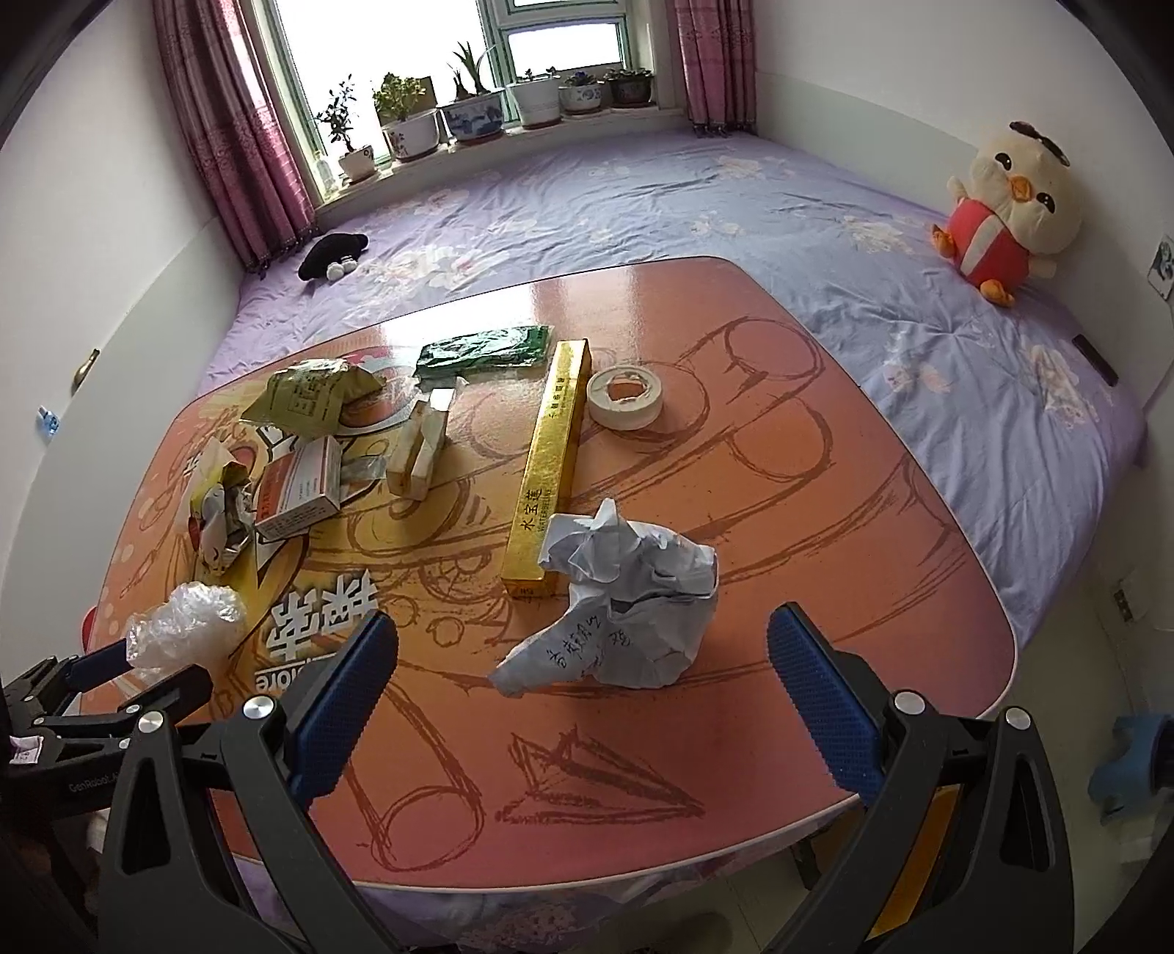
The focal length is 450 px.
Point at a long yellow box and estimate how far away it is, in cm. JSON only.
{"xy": [544, 494], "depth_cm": 18.9}
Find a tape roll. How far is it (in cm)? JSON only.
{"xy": [625, 395], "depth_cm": 22.8}
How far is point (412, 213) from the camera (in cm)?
124.0
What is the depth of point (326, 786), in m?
0.062
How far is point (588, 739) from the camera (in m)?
0.138
